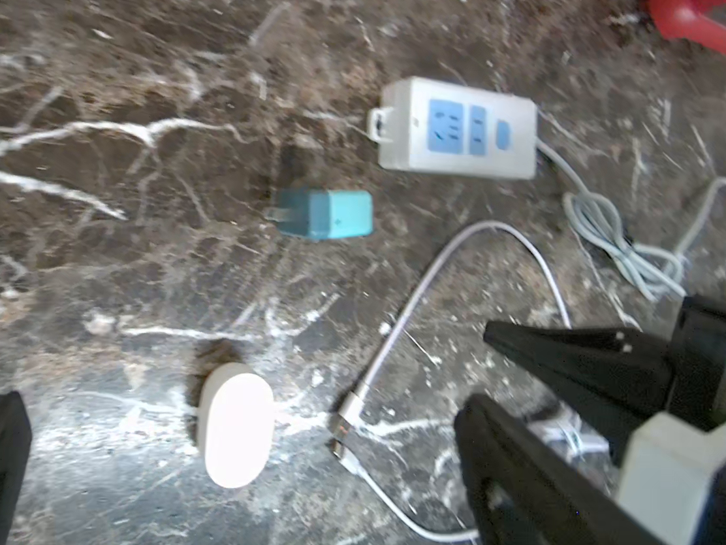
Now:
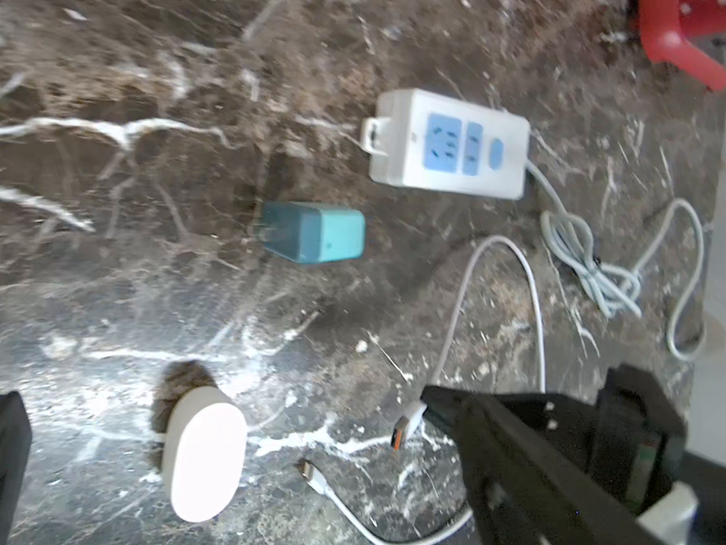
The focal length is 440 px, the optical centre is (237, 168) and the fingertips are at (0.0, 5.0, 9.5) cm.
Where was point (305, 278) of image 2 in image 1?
[322, 261]
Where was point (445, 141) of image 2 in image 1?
[448, 124]
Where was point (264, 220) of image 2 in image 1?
[278, 204]
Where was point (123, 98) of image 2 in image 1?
[146, 102]
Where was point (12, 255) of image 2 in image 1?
[57, 241]
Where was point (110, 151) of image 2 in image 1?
[136, 148]
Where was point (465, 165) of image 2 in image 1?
[471, 146]
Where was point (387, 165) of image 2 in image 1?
[393, 151]
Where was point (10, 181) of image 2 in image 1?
[54, 177]
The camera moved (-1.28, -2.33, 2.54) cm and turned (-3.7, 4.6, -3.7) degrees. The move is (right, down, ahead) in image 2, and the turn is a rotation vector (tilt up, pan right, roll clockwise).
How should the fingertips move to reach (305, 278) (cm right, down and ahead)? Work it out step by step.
In image 1: (322, 261)
Lens distortion: small
Corrected for the turn = (322, 261) rotated by (3.7, -4.6, 3.7) degrees = (280, 235)
Parallax in y = 235 - 278 = -43 px
Pixels from centre = 235 - 168 = 67 px
Depth = (focal length * move down - pixels from centre * move ahead) / parallax = (440 * (-2.33) - 67 * 2.54) / (-43) = (-1025.2 - 170.18) / (-43) = -1195.38 / (-43) = 27.8 cm
Right of the camera ≈ 4.3 cm
Down from the camera ≈ 6.5 cm
Offset = (right, down, depth) - fingertips = (4.3, 6.5, 27.8) - (0.0, 5.0, 9.5) = (4.3, 1.5, 18.3) cm
Is that point where the fingertips would close? no
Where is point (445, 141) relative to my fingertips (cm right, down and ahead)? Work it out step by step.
In image 1: (448, 124)
Lens distortion: small
Corrected for the turn = (448, 124) rotated by (3.7, -4.6, 3.7) degrees = (411, 109)
Parallax in x = 411 - 445 = -34 px
Pixels from centre = 411 - 237 = 174 px
Depth = (focal length * move right - pixels from centre * move ahead) / parallax = (440 * (-1.28) - 174 * 2.54) / (-34) = (-563.2 - 441.96) / (-34) = -1005.16 / (-34) = 29.6 cm
Right of the camera = (x - centre x) * depth / focal length = (445 - 237) * 29.6 / 440 = 14.0 cm
Down from the camera = (y - centre y) * depth / focal length = (141 - 168) * 29.6 / 440 = -1.8 cm
Offset = (right, down, depth) - fingertips = (14.0, -1.8, 29.6) - (0.0, 5.0, 9.5) = (14.0, -6.8, 20.1) cm
Is that point where the fingertips would close? no
